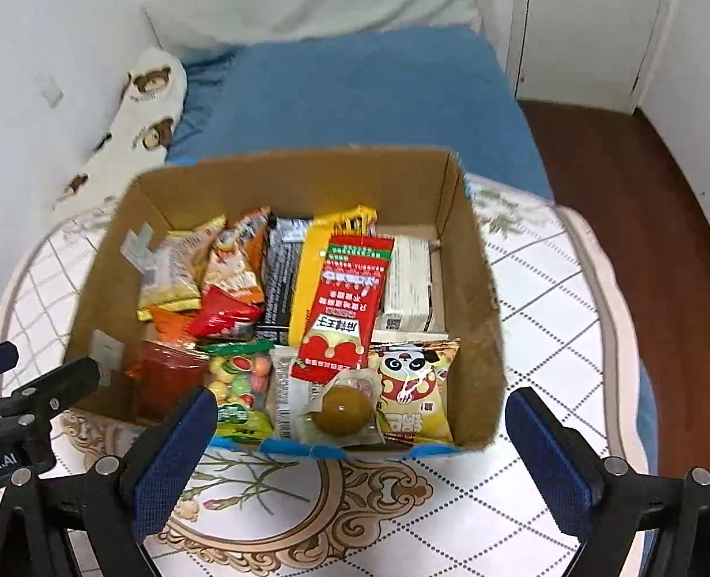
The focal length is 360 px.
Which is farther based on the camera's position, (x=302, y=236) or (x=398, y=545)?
(x=302, y=236)

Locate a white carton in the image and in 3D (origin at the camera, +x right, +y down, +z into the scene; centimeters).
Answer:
(408,283), at (4.7, -0.4, 31.1)

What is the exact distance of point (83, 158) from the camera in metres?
0.980

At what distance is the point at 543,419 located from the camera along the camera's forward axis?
0.086 m

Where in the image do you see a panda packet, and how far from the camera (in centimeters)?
(414, 386), 25.7 centimeters

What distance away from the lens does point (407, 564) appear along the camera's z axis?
0.769 ft

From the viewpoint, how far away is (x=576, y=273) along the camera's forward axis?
346 millimetres

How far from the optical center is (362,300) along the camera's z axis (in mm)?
293

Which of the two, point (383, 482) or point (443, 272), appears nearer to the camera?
point (383, 482)

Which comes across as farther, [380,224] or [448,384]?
[380,224]

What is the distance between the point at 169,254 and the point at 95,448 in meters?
0.236

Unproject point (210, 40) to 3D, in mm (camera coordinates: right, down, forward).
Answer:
(-685, -1164, 1268)

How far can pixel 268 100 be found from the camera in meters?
1.091

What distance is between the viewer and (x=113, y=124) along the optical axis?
1.044 m

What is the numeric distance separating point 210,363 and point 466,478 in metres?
0.244

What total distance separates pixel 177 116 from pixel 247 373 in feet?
4.099

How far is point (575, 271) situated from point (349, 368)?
0.277 metres

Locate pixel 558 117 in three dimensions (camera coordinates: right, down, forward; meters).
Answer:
(1.086, -0.920, 1.521)

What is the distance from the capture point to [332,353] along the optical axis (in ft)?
0.908
